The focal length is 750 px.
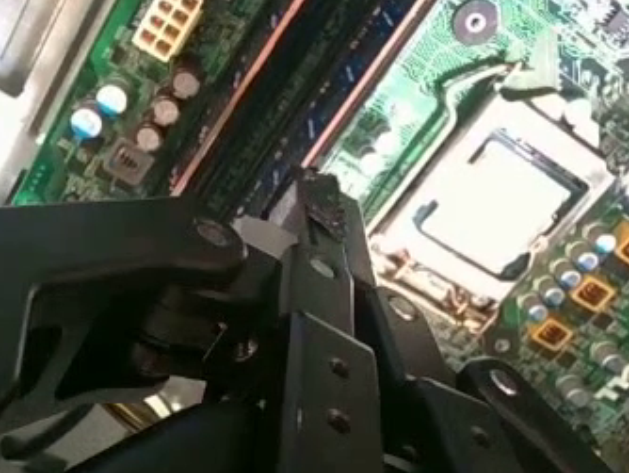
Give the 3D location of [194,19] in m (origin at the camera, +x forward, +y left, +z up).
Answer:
(0.179, 0.029, 0.052)

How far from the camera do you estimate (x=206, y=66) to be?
0.19 metres

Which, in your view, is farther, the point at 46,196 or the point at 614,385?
the point at 614,385

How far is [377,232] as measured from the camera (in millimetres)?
220

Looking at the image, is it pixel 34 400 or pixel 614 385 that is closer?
pixel 34 400

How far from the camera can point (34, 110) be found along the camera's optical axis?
20.9cm

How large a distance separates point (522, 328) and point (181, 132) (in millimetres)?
125

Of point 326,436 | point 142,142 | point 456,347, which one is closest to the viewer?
point 326,436

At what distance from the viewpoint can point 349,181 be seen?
0.21 m

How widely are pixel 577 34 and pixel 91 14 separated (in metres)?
0.13

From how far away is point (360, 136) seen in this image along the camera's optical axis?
0.21 m

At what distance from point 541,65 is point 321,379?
0.14m

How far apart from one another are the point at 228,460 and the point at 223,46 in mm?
132

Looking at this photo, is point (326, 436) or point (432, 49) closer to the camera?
point (326, 436)

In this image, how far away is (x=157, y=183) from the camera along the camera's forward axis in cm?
20.4

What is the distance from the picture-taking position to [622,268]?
0.762 ft

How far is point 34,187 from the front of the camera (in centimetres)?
21.1

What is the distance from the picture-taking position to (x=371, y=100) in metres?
0.20

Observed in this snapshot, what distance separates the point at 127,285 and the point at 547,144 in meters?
0.15

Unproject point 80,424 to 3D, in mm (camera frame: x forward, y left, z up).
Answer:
(265, 85, -68)

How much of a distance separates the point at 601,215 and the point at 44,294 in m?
0.18

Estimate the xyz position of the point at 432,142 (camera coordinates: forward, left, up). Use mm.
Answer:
(207, -32, 26)

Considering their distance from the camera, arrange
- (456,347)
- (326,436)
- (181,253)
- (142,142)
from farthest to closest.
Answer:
(456,347) → (142,142) → (181,253) → (326,436)
